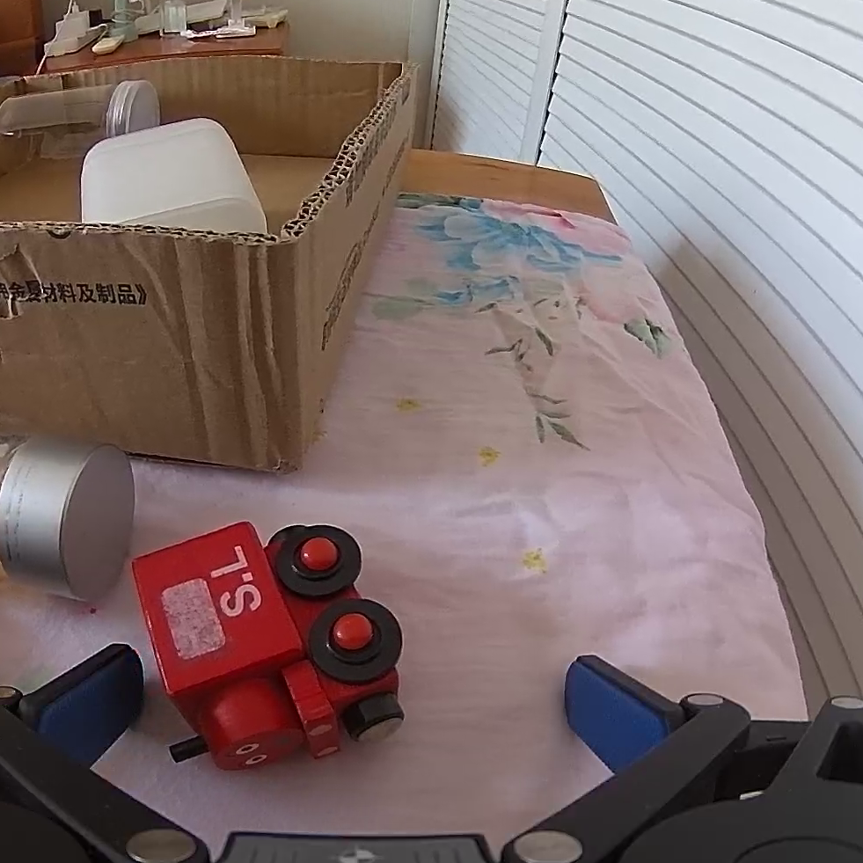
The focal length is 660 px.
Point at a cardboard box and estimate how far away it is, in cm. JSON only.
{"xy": [146, 340], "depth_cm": 15.5}
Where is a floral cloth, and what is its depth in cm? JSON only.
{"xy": [522, 456], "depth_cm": 20.1}
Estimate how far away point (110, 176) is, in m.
0.208
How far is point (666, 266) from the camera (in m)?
0.452
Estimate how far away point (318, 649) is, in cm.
13.0
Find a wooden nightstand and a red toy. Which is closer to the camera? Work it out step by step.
Wooden nightstand: pixel (268, 43), depth ≈ 91.1 cm
Red toy: pixel (268, 647), depth ≈ 12.8 cm
Comparison: 12.8 < 91.1
Answer: red toy
